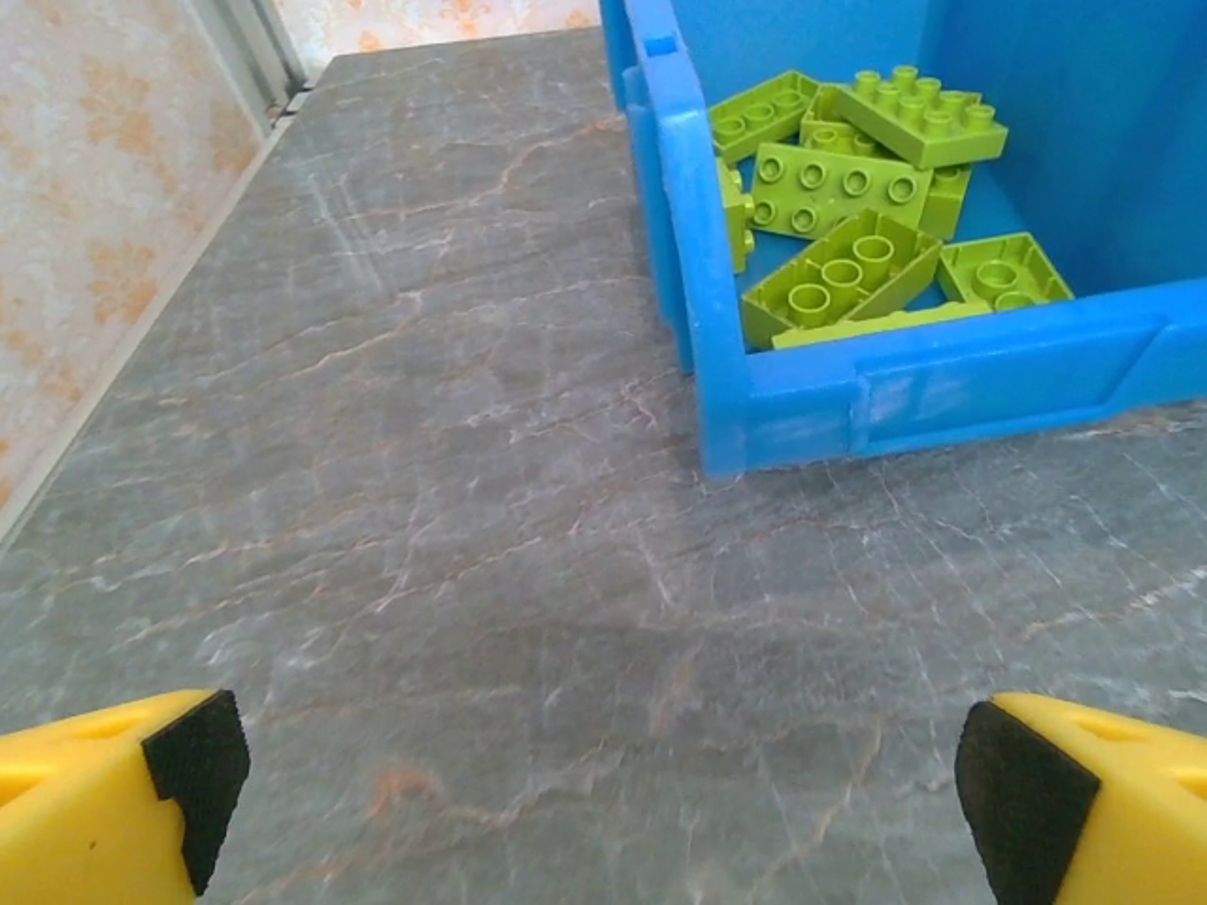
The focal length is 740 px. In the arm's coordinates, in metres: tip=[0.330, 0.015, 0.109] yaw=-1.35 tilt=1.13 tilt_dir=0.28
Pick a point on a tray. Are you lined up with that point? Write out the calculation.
Tray: pixel (943, 387)
Spot straight below the gripper: (660, 869)
Offset right in the picture ≈ 0.081 m
Offset up in the picture ≈ 0.099 m
Picture right, in the arm's axes = (cos(yaw), sin(yaw)) = (cos(-1.35), sin(-1.35)) = (0.219, -0.976)
Picture up, in the arm's axes = (-sin(yaw), cos(yaw)) = (0.976, 0.219)
Move = offset right × picture right + offset up × picture up = 0.081 × (0.219, -0.976) + 0.099 × (0.976, 0.219) = (0.114, -0.057) m
Target = tip + move = (0.330, 0.015) + (0.114, -0.057) = (0.444, -0.042) m
Length of the move = √(0.114² + (-0.057)²) = 0.127 m
Lined up (within 0.02 m)? 0.127 ≥ 0.02, so no
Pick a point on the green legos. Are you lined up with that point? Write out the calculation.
Green legos: pixel (849, 189)
Spot straight below the gripper: (660, 869)
Offset right in the picture ≈ 0.082 m
Offset up in the picture ≈ 0.209 m
Picture right, in the arm's axes = (cos(yaw), sin(yaw)) = (cos(-1.35), sin(-1.35)) = (0.219, -0.976)
Picture up, in the arm's axes = (-sin(yaw), cos(yaw)) = (0.976, 0.219)
Move = offset right × picture right + offset up × picture up = 0.082 × (0.219, -0.976) + 0.209 × (0.976, 0.219) = (0.222, -0.034) m
Target = tip + move = (0.330, 0.015) + (0.222, -0.034) = (0.552, -0.019) m
Length of the move = √(0.222² + (-0.034)²) = 0.225 m
Lined up (within 0.02 m)? 0.225 ≥ 0.02, so no
